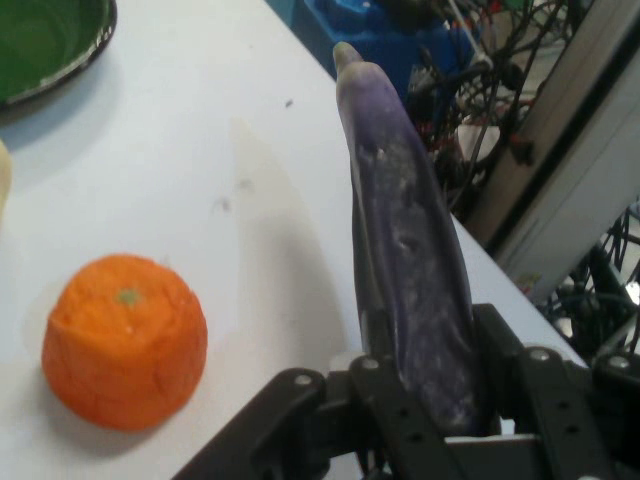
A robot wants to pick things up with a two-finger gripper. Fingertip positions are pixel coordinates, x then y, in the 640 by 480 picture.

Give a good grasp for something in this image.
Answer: [[14, 361], [229, 343]]

